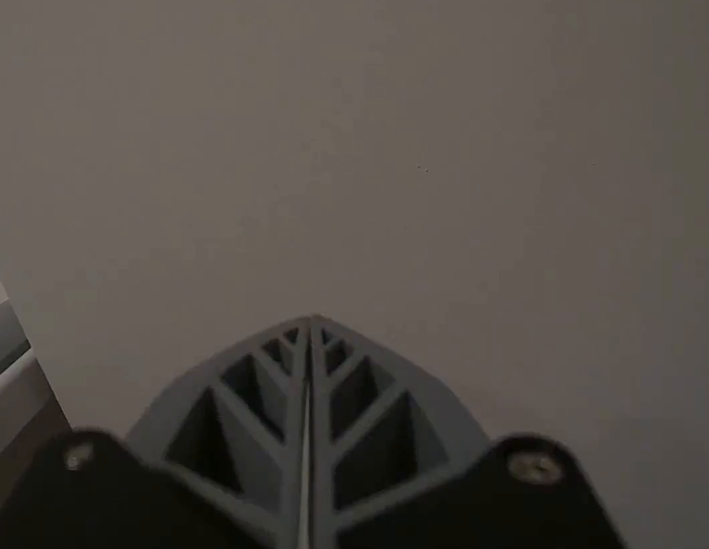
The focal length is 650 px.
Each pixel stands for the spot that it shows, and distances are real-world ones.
Going straight from the spot at pixel (681, 387) to the spot at pixel (589, 336) covers 3.9cm.
In camera coordinates, the spot at pixel (425, 136) has a depth of 20.2cm.
The Euclidean distance from the spot at pixel (317, 264) to the spot at pixel (662, 304) measures 11.5cm.
